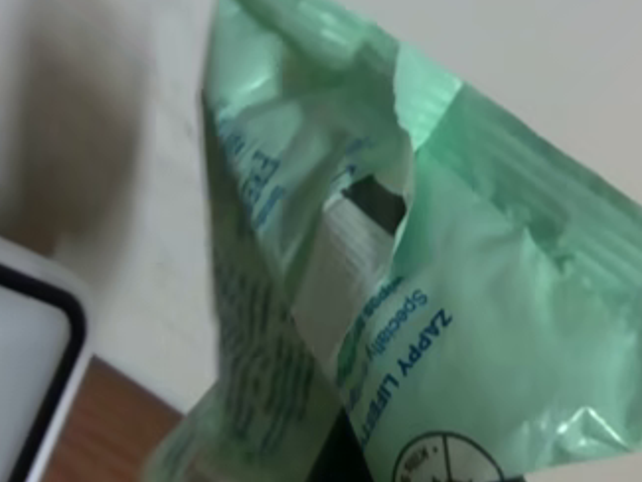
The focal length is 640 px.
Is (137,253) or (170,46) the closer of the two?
(170,46)

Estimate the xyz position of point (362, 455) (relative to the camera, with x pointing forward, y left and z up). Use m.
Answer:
(0.075, -0.005, -0.025)

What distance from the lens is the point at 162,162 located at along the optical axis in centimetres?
23.6

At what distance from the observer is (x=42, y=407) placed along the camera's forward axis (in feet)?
0.734

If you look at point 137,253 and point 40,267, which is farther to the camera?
point 137,253

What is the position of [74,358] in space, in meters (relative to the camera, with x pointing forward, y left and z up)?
(0.234, 0.083, -0.040)

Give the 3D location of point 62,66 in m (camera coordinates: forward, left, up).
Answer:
(0.211, 0.081, 0.056)

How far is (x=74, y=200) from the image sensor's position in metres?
0.257

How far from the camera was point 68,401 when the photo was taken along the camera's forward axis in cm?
23.2

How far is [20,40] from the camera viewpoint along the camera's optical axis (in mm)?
206

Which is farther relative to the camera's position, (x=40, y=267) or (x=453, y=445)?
(x=40, y=267)

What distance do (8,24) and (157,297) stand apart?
134mm

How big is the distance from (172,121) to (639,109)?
0.160 m

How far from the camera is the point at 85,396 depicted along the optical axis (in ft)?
1.136

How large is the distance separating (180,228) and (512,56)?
14.2 cm

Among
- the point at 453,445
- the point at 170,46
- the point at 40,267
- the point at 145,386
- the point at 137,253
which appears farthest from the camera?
the point at 145,386

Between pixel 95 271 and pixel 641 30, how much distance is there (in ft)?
0.764

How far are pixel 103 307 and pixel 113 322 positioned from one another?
0.014 meters

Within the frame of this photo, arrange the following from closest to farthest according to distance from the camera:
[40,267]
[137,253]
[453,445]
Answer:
[453,445] → [40,267] → [137,253]

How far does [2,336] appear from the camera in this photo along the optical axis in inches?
8.33

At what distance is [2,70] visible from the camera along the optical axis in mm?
215

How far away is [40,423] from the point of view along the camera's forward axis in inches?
8.81
